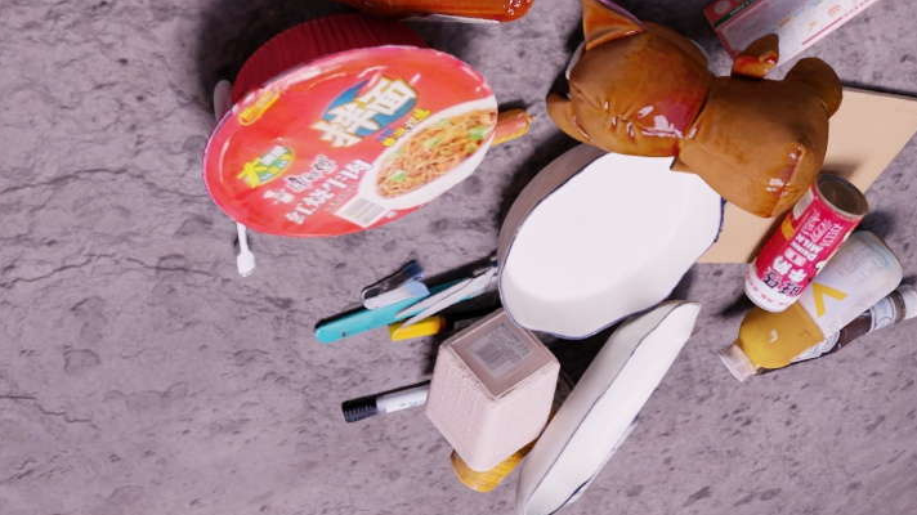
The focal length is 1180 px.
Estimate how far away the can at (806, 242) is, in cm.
107.6
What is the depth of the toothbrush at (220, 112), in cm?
82.9
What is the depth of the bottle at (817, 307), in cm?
115.0
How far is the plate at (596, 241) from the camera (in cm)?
97.1
